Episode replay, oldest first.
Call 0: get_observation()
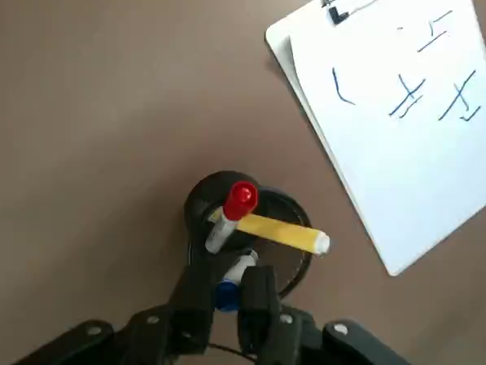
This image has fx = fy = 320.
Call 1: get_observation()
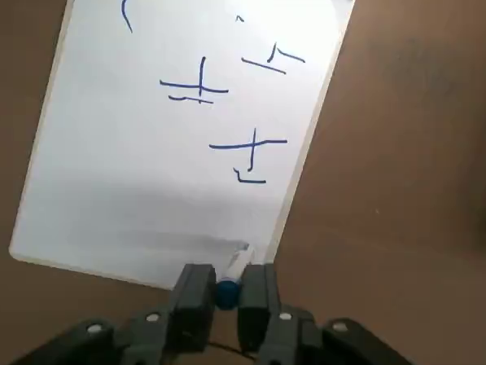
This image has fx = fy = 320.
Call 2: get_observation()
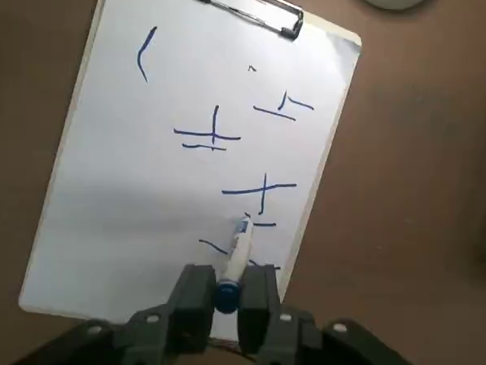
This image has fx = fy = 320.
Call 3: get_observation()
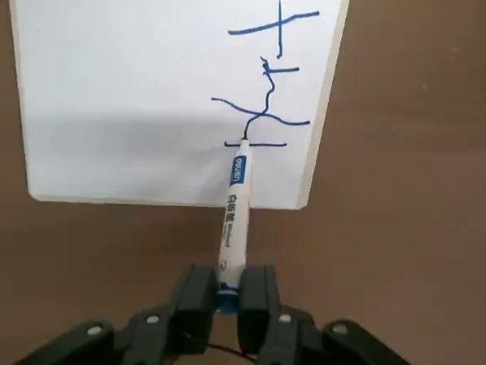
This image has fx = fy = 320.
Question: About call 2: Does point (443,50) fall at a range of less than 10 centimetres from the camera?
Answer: no

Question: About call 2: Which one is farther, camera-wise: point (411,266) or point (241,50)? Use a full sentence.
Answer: Between point (411,266) and point (241,50), the one lying at greater depth is point (411,266).

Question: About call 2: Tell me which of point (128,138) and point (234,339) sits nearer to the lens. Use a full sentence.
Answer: Comparing point (128,138) and point (234,339), the smaller distance from the camera belongs to point (128,138).

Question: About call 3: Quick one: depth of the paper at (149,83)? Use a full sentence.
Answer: The z-distance from the camera to the paper at (149,83) is 22.4 centimetres.

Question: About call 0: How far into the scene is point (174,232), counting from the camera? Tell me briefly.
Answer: The distance from the camera to point (174,232) is 29.8 centimetres.

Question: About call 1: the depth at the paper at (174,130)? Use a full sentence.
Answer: Relative to the camera, the paper at (174,130) sits at a depth of 26.8 centimetres.

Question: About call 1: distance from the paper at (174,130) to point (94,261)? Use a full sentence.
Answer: In the real scene, the paper at (174,130) and point (94,261) are separated by 13.2 centimetres, point to point.

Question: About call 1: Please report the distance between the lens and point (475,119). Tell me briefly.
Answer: Along the camera's viewing axis, point (475,119) is 31.2 centimetres out.

